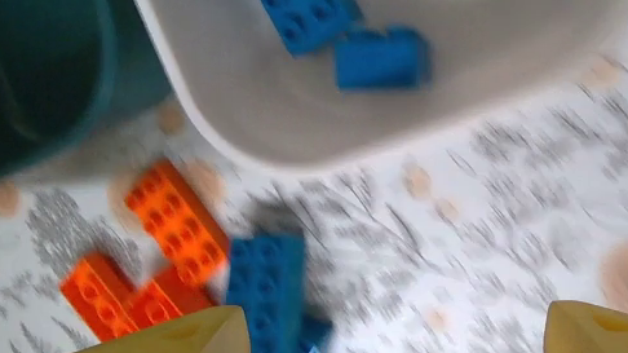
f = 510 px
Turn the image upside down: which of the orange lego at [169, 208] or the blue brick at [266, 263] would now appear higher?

The blue brick

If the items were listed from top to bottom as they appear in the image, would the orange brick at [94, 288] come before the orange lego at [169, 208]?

No

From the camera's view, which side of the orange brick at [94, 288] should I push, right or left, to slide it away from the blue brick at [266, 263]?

Right

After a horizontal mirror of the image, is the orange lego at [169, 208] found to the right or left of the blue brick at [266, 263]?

Right

